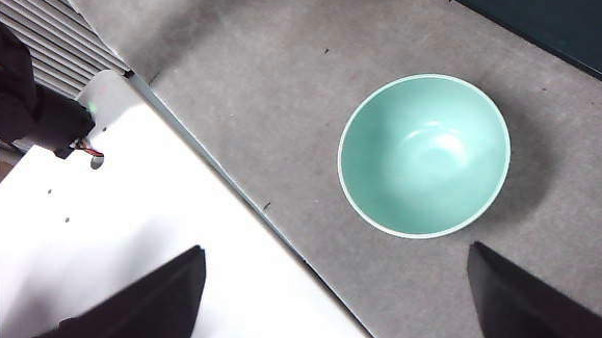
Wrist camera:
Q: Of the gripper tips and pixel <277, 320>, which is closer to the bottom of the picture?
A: pixel <277, 320>
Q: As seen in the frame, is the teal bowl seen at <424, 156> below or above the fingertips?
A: above
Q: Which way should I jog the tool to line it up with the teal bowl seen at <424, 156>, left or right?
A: right
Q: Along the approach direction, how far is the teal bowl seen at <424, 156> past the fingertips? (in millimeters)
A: 242
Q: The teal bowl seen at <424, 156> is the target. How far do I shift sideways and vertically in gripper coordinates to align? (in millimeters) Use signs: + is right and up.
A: (70, -71)
